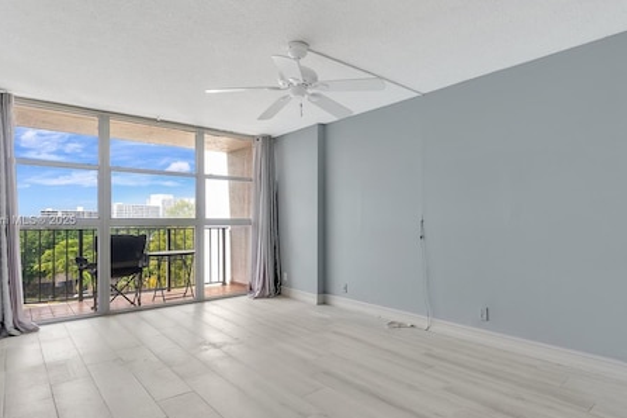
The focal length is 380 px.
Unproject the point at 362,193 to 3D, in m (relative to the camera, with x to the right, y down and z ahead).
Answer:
(0.66, -0.20, 5.03)

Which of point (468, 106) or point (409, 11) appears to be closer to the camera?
point (409, 11)

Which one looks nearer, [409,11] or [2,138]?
[409,11]

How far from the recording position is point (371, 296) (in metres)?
4.82

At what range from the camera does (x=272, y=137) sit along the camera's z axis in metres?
6.41

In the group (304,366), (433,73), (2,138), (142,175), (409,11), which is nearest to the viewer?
(409,11)

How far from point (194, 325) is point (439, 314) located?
8.92 feet

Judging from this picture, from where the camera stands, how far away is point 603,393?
2.40 m

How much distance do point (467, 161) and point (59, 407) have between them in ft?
12.5

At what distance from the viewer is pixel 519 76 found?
11.1 ft

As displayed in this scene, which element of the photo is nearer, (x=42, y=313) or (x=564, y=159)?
(x=564, y=159)

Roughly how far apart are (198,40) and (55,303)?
168 inches

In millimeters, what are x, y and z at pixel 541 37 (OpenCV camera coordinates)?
(1783, -1329, 2871)

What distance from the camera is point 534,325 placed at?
316cm

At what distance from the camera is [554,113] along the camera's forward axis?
10.2 ft

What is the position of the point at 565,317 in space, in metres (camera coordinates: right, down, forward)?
(2.10, 0.90, 2.97)

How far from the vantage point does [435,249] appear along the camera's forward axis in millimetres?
4060

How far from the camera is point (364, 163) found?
5.01m

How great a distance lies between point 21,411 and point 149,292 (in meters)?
3.68

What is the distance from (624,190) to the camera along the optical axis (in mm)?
2696

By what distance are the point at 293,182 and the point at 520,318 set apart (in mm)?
3794

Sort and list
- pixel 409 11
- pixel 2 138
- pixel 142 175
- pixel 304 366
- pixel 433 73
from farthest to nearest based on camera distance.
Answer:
pixel 142 175 → pixel 2 138 → pixel 433 73 → pixel 304 366 → pixel 409 11

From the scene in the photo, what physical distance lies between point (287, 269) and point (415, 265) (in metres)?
2.42
